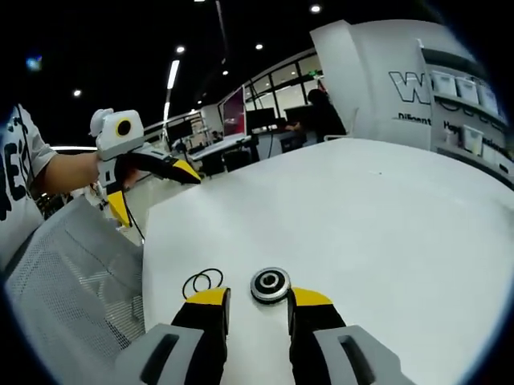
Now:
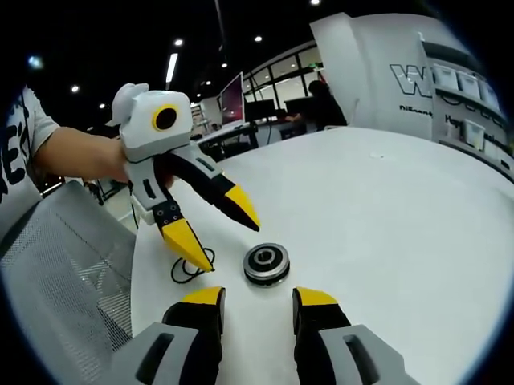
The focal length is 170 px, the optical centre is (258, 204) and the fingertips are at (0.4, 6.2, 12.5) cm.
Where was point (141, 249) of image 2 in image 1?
[151, 265]
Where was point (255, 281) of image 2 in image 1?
[261, 301]
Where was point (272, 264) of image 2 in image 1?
[276, 287]
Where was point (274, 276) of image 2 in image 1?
[277, 297]
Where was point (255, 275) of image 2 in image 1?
[261, 296]
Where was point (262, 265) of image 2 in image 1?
[267, 288]
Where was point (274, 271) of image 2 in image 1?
[277, 293]
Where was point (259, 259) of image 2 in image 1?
[264, 282]
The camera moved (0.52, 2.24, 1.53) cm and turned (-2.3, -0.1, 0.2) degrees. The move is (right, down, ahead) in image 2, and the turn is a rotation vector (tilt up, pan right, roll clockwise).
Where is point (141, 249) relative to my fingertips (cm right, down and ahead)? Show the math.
In image 1: (151, 265)
Lens distortion: too large to triangulate
Estimated depth ≈ 22.6 cm
Right of the camera ≈ -19.4 cm
Down from the camera ≈ 7.6 cm
Offset = (right, down, depth) - fingertips = (-19.4, 7.6, 22.6) - (0.4, 6.2, 12.5) = (-19.8, 1.4, 10.1) cm
Between the fingers? no
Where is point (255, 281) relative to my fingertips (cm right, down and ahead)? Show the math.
In image 1: (261, 301)
Lens distortion: too large to triangulate
Estimated depth ≈ 13.8 cm
Right of the camera ≈ -0.3 cm
Down from the camera ≈ 6.8 cm
Offset = (right, down, depth) - fingertips = (-0.3, 6.8, 13.8) - (0.4, 6.2, 12.5) = (-0.7, 0.6, 1.3) cm
Between the fingers? maybe
